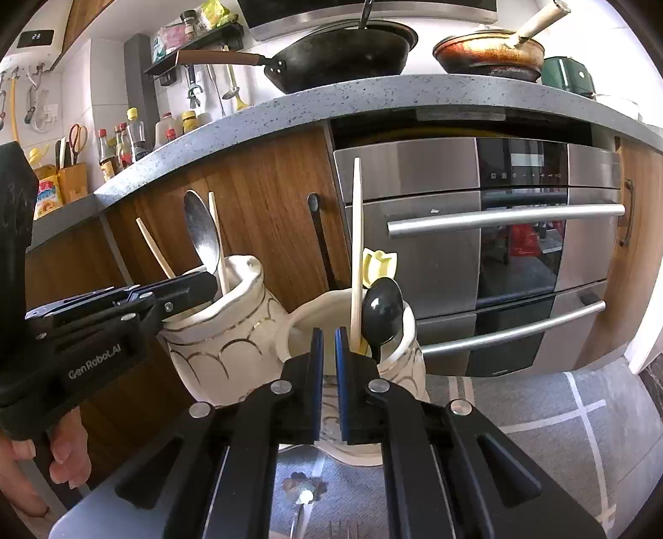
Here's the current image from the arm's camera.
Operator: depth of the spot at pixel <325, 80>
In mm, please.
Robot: 438 mm
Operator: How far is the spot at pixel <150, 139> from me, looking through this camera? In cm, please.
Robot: 71.4 cm
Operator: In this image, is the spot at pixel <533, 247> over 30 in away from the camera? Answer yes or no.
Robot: no
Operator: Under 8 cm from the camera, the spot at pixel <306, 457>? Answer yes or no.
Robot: no
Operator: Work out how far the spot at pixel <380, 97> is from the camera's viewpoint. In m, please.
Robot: 0.251 m
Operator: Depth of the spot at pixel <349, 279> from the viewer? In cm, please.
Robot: 39.6 cm
